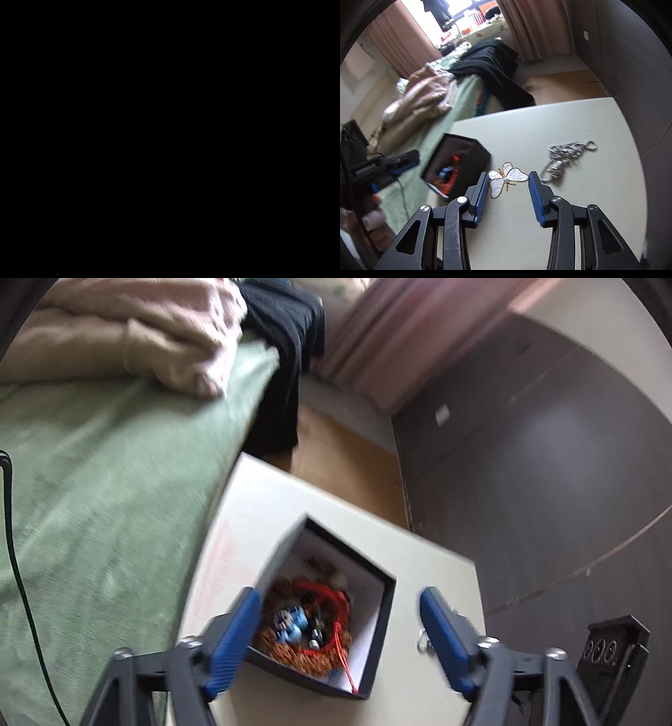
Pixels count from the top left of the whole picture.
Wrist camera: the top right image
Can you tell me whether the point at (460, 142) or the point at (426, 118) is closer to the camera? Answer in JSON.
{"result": "point at (460, 142)"}
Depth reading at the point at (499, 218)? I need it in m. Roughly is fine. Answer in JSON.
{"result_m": 0.18}
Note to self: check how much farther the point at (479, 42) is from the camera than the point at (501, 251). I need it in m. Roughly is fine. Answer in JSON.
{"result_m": 1.03}
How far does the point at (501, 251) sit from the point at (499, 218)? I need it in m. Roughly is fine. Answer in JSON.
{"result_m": 0.06}
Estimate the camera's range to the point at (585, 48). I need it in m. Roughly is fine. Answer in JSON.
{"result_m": 0.80}
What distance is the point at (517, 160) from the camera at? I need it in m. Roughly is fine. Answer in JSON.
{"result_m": 0.23}
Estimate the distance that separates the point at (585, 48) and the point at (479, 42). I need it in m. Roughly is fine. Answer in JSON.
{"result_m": 1.20}
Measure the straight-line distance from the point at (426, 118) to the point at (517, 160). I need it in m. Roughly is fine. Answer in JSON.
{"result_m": 0.42}
